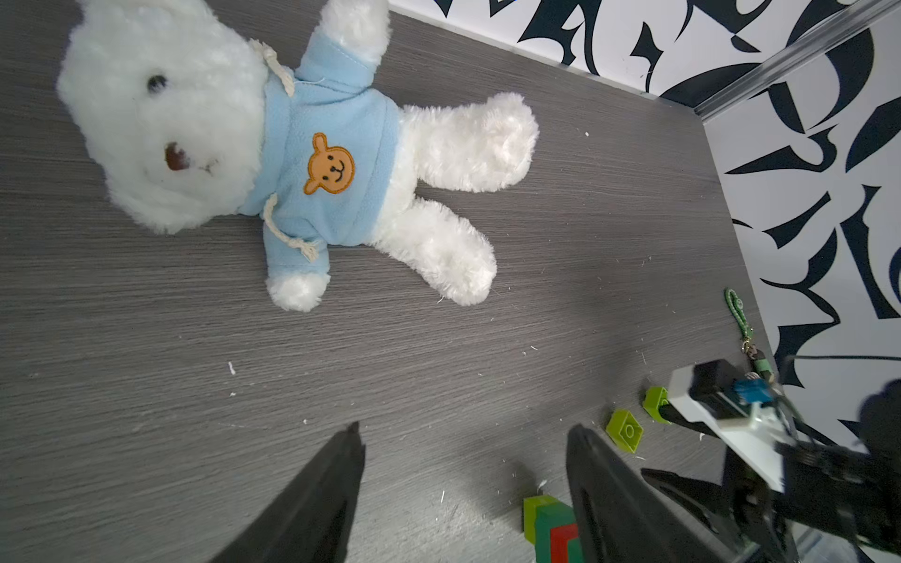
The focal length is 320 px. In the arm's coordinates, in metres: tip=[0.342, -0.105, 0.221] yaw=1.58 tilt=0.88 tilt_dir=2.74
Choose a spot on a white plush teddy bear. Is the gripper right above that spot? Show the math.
White plush teddy bear: pixel (214, 132)
Spot straight below the gripper: (355, 404)
Error right in the image ~ -0.108 m
Error up in the image ~ 0.144 m
Image right, in the arm's axes = (cos(yaw), sin(yaw)) = (cos(1.58), sin(1.58)) = (-0.009, 1.000)
Image up, in the arm's axes = (-sin(yaw), cos(yaw)) = (-1.000, -0.009)
Move = error right * image right + error up * image up = -0.108 * (-0.009, 1.000) + 0.144 * (-1.000, -0.009) = (-0.143, -0.109) m
Goal = tip + move = (0.342, -0.105) + (-0.143, -0.109) = (0.199, -0.214) m
Distance to move = sqrt((-0.143)**2 + (-0.109)**2) = 0.180 m
Lined up (within 0.02 m)? 0.180 >= 0.02, so no
